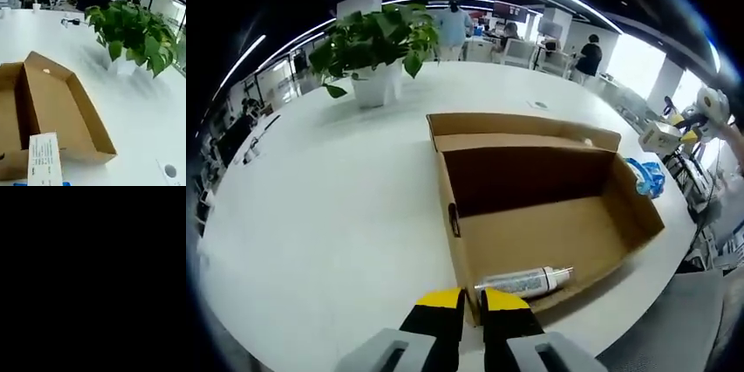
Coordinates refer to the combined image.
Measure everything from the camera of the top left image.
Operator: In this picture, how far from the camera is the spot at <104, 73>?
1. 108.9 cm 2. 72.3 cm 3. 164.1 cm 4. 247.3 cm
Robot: 2. 72.3 cm
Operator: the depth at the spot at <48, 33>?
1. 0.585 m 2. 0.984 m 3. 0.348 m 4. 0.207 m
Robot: 2. 0.984 m
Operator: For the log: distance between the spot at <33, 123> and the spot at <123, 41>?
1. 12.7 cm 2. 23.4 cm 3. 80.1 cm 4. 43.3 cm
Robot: 4. 43.3 cm
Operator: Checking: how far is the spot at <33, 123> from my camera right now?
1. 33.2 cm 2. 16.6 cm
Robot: 1. 33.2 cm
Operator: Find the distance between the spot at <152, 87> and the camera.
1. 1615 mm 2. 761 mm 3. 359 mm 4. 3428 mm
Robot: 2. 761 mm
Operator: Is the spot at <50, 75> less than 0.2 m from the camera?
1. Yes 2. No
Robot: 2. No
